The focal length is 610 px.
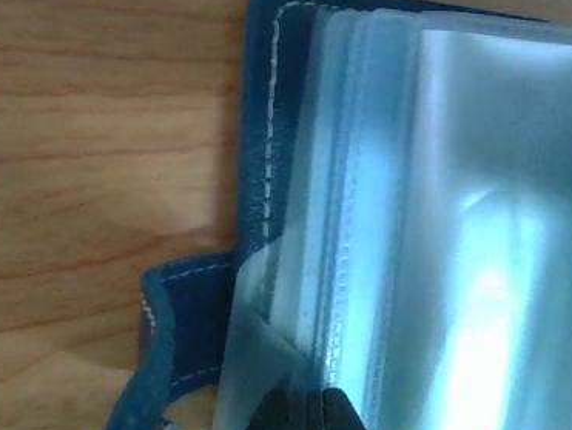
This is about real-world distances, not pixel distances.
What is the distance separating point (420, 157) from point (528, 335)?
0.126 feet

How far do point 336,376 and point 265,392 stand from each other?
0.037 ft

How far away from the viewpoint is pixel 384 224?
9.2cm

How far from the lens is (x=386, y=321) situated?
95 millimetres

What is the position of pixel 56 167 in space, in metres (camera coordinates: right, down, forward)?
(-0.031, -0.007, 0.083)

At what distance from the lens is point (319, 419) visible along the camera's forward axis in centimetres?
8.2

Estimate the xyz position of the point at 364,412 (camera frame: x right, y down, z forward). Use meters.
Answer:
(0.013, 0.032, 0.097)

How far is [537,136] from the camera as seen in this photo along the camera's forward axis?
3.76 inches

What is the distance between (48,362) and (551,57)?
3.51 inches

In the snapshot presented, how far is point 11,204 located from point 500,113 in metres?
0.073

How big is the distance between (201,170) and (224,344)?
1.08 inches

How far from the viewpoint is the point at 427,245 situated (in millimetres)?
94

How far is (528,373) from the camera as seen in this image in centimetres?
10.5

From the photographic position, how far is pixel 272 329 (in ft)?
0.298

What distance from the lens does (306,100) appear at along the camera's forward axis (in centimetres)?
8.8

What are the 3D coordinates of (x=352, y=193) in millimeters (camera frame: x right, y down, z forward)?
(10, -3, 89)

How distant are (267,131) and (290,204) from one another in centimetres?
1.1

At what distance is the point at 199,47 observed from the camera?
87mm
